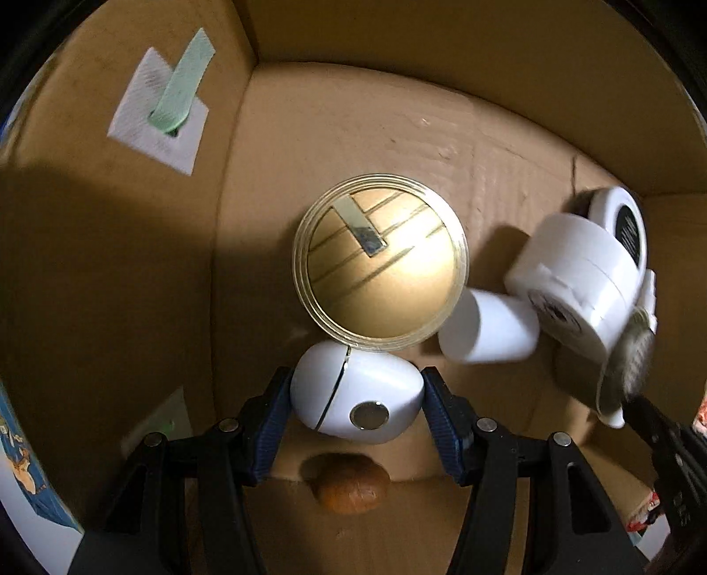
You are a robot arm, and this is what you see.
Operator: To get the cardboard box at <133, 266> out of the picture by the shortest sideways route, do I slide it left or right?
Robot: left
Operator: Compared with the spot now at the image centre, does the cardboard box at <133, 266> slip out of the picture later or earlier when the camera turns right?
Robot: earlier
